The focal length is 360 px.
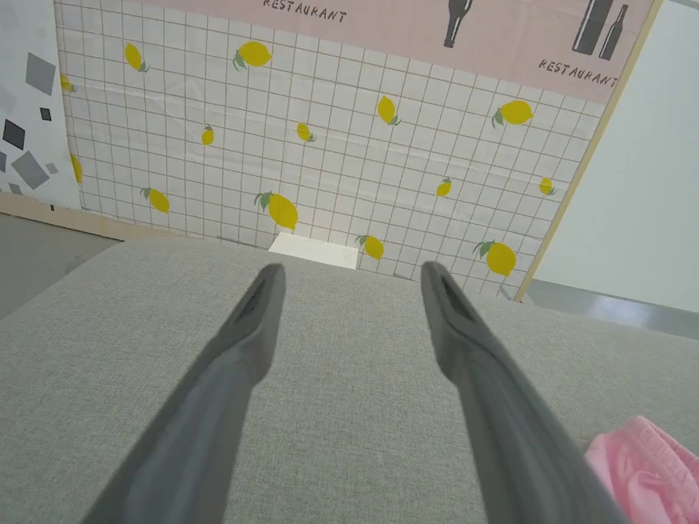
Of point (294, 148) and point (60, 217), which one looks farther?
point (60, 217)

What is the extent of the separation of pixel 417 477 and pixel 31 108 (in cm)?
118.0

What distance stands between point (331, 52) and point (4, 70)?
2.683ft

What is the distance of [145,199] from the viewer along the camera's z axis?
0.957 meters

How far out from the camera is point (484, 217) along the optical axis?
910mm

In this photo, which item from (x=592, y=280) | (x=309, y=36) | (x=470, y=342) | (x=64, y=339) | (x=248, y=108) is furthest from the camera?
(x=592, y=280)

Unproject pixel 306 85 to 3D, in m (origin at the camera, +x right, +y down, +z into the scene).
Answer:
(-0.098, -0.400, 0.789)

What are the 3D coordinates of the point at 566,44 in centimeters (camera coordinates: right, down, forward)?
(44.8, -45.2, 72.2)

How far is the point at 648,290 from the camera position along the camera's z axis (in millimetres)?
1172

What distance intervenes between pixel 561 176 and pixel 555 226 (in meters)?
0.130

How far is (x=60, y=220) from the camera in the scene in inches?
39.87

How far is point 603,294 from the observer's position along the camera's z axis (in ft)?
3.908

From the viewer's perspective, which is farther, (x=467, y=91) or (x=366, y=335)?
(x=467, y=91)

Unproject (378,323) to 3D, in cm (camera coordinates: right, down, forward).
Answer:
(2.8, 6.0, 35.7)

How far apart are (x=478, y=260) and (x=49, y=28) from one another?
118.5cm

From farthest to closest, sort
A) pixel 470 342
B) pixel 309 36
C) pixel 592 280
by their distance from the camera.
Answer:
pixel 592 280
pixel 309 36
pixel 470 342

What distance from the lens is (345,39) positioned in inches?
29.14

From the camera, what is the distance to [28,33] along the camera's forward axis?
757 mm

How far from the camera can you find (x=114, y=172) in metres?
0.923

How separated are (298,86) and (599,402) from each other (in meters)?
0.781

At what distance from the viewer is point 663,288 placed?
1.165 meters

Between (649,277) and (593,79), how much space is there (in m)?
0.740

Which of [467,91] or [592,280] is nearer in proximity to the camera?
[467,91]
